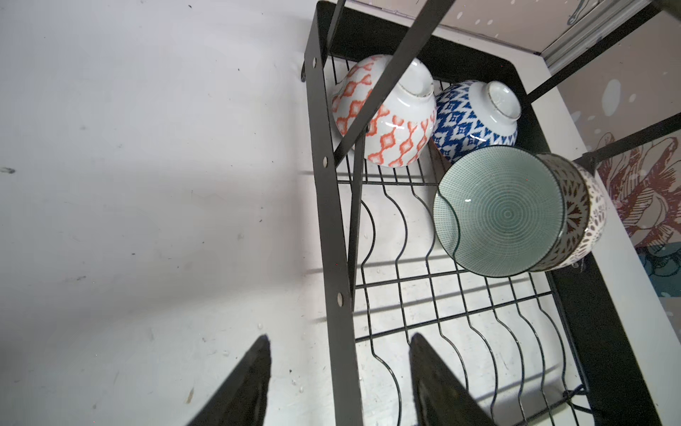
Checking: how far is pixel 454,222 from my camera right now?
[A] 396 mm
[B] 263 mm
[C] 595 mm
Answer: B
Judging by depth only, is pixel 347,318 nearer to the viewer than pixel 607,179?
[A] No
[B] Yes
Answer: B
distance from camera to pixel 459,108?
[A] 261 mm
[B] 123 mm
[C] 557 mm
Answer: A
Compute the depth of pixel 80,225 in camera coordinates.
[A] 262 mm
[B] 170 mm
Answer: B
